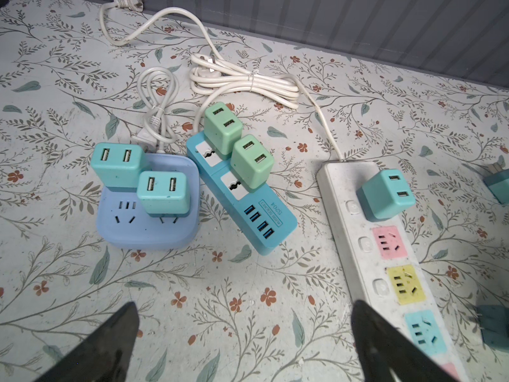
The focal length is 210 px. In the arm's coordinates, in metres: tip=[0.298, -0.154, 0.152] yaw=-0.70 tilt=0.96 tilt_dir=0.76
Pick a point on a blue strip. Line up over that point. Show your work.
Blue strip: pixel (253, 204)
Going straight down, the gripper lands at: (222, 314)
Error right in the image ~ 0.029 m
Error up in the image ~ 0.100 m
Image right, in the arm's axes = (cos(yaw), sin(yaw)) = (cos(-0.70), sin(-0.70)) = (0.765, -0.644)
Image up, in the arm's axes = (-sin(yaw), cos(yaw)) = (0.644, 0.765)
Move = error right * image right + error up * image up = 0.029 * (0.765, -0.644) + 0.100 * (0.644, 0.765) = (0.087, 0.058) m
Target = tip + move = (0.298, -0.154) + (0.087, 0.058) = (0.385, -0.096) m
Distance to move = sqrt(0.087**2 + 0.058**2) = 0.105 m
Lined up to begin with (within 0.02 m)? 0.105 >= 0.02, so no
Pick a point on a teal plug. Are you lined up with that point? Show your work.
Teal plug: pixel (385, 195)
Going straight down, the gripper lands at: (222, 314)
Error right in the image ~ 0.162 m
Error up in the image ~ 0.101 m
Image right, in the arm's axes = (cos(yaw), sin(yaw)) = (cos(-0.70), sin(-0.70)) = (0.765, -0.644)
Image up, in the arm's axes = (-sin(yaw), cos(yaw)) = (0.644, 0.765)
Move = error right * image right + error up * image up = 0.162 * (0.765, -0.644) + 0.101 * (0.644, 0.765) = (0.189, -0.027) m
Target = tip + move = (0.298, -0.154) + (0.189, -0.027) = (0.487, -0.181) m
Distance to move = sqrt(0.189**2 + (-0.027)**2) = 0.191 m
Lined up (within 0.02 m)? 0.191 >= 0.02, so no
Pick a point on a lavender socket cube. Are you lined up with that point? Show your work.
Lavender socket cube: pixel (147, 224)
Going straight down, the gripper lands at: (222, 314)
Error right in the image ~ -0.079 m
Error up in the image ~ 0.075 m
Image right, in the arm's axes = (cos(yaw), sin(yaw)) = (cos(-0.70), sin(-0.70)) = (0.765, -0.644)
Image up, in the arm's axes = (-sin(yaw), cos(yaw)) = (0.644, 0.765)
Move = error right * image right + error up * image up = -0.079 * (0.765, -0.644) + 0.075 * (0.644, 0.765) = (-0.012, 0.108) m
Target = tip + move = (0.298, -0.154) + (-0.012, 0.108) = (0.286, -0.046) m
Distance to move = sqrt((-0.012)**2 + 0.108**2) = 0.109 m
Lined up (within 0.02 m)? 0.109 >= 0.02, so no
